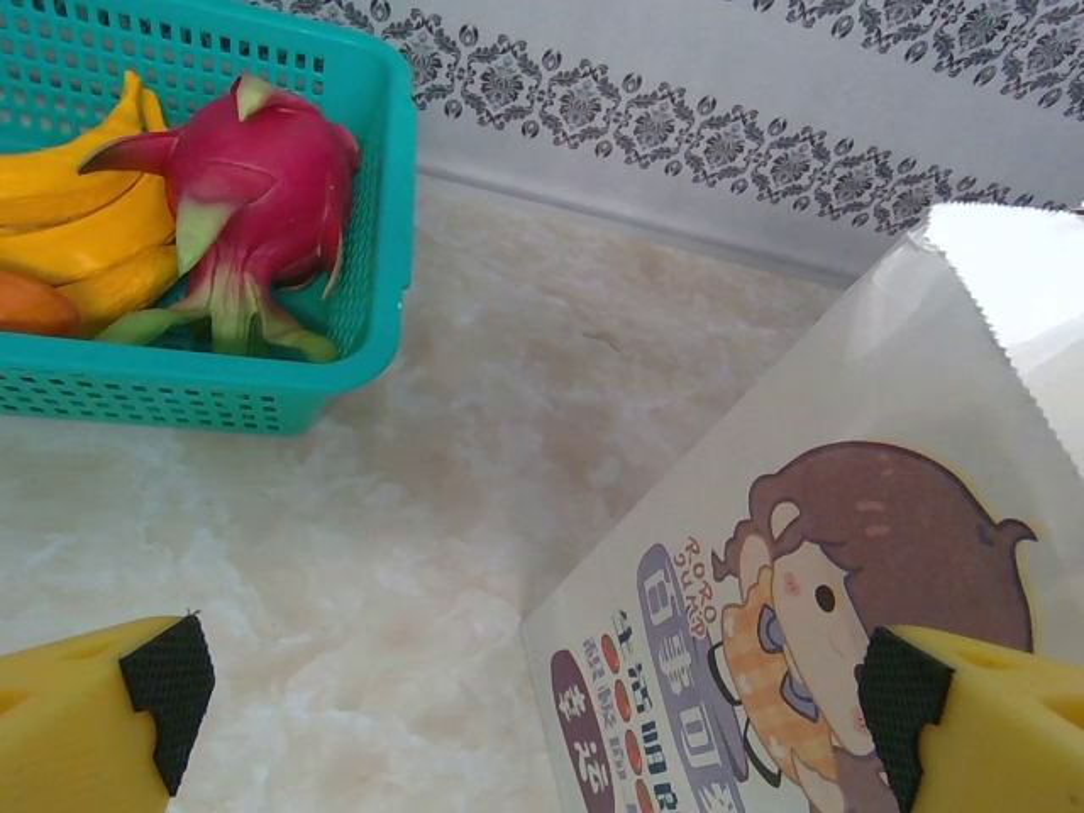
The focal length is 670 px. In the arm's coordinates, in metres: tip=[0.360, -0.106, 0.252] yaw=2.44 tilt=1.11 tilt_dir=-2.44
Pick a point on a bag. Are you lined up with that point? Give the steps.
Bag: pixel (890, 481)
Going straight down, the gripper lands at: (359, 807)
Error right in the picture ≈ 0.069 m
Error up in the picture ≈ 0.036 m
Picture right, in the arm's axes = (cos(yaw), sin(yaw)) = (cos(2.44), sin(2.44)) = (-0.764, 0.645)
Picture up, in the arm's axes = (-sin(yaw), cos(yaw)) = (-0.645, -0.764)
Move = error right · picture right + error up · picture up = 0.069 · (-0.764, 0.645) + 0.036 · (-0.645, -0.764) = (-0.076, 0.017) m
New position = tip + move = (0.360, -0.106) + (-0.076, 0.017) = (0.284, -0.089) m
Distance to move = √((-0.076)² + 0.017²) = 0.078 m
Lined up (within 0.02 m)? 0.078 ≥ 0.02, so no
